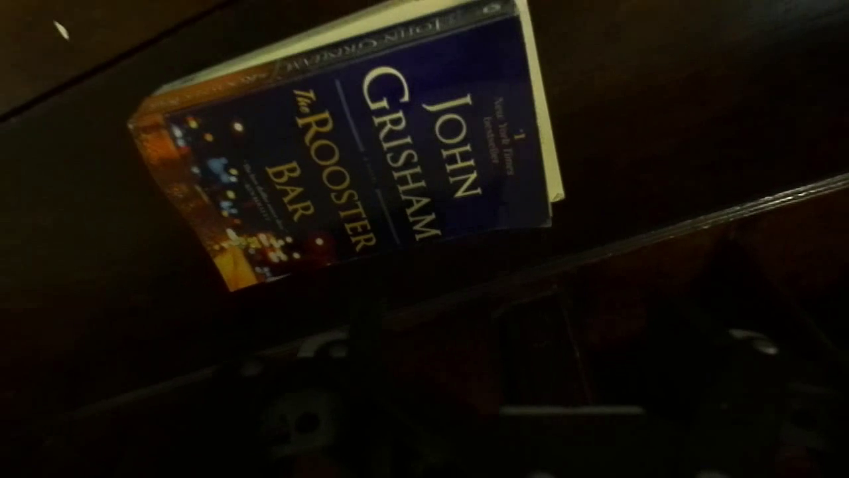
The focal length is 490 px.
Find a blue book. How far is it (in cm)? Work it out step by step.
Pixel: (355, 145)
Endpoints: (320, 27), (367, 255)
Size in pixels = √((367 − 320)² + (255 − 27)²) = 233 px
Real size ≈ 12.5 cm
Depth = focal length × real size ÷ size in pixels = 490 × 12.5 ÷ 233 = 26.3 cm
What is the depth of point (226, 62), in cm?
26.8
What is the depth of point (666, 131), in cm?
28.9
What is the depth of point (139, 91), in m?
0.279
